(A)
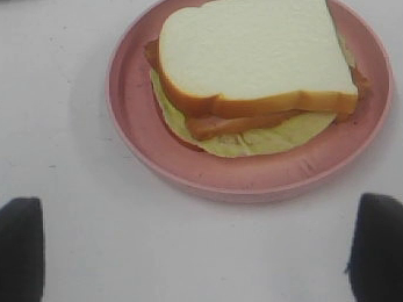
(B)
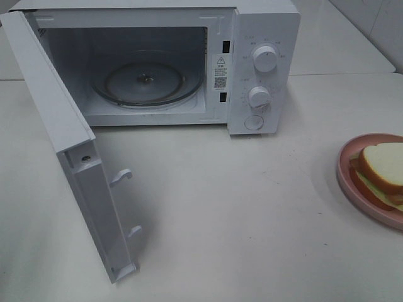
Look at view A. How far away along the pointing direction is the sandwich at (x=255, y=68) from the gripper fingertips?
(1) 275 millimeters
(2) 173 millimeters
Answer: (1)
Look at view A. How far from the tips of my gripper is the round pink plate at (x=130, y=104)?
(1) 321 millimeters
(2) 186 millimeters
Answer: (1)
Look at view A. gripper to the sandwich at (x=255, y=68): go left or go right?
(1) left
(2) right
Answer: (2)
